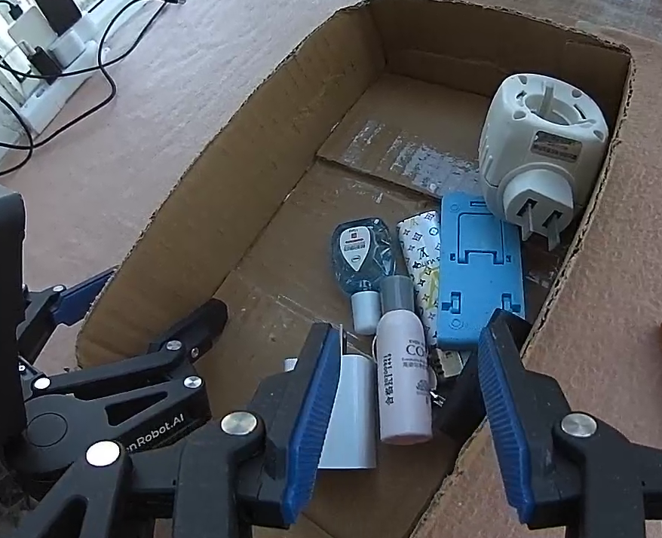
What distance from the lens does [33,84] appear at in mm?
443

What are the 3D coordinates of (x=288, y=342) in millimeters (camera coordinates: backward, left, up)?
(-223, 21, -35)

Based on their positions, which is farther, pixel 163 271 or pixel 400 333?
pixel 163 271

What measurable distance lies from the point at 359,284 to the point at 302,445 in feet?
0.435

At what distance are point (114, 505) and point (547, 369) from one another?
0.174 meters

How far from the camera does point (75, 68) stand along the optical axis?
0.435 m

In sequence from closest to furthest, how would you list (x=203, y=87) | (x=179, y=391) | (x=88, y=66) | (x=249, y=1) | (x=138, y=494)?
1. (x=138, y=494)
2. (x=179, y=391)
3. (x=203, y=87)
4. (x=249, y=1)
5. (x=88, y=66)

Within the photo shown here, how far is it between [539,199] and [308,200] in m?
0.133

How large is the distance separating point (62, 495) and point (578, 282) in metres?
0.207

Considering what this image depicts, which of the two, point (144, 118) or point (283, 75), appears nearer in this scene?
point (283, 75)

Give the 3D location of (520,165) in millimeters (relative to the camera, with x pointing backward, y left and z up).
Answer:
(-170, -75, 41)

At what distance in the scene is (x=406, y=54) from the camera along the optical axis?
265mm

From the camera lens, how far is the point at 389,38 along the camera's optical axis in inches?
10.27

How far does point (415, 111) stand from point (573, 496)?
237 millimetres

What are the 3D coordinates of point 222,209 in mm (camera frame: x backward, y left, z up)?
(-238, 57, 30)

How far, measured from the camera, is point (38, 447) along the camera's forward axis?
129mm

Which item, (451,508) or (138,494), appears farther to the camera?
(451,508)

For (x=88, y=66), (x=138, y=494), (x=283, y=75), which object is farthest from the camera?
(x=88, y=66)

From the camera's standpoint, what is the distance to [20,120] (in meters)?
0.414

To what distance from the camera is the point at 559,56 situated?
192 millimetres

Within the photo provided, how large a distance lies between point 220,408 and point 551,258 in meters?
0.175

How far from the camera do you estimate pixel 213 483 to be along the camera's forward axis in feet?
0.230

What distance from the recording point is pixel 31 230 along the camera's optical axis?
1.181 feet
